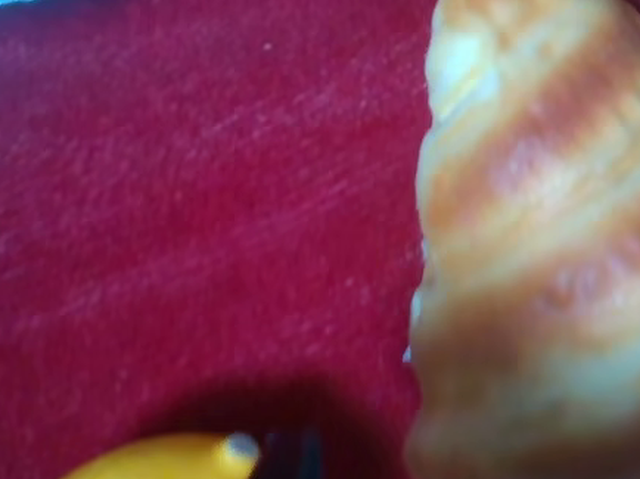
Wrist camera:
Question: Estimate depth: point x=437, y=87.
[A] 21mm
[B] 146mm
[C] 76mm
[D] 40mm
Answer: B

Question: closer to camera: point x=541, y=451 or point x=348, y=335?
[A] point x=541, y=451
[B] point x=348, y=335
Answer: A

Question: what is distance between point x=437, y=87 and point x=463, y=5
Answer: 14mm

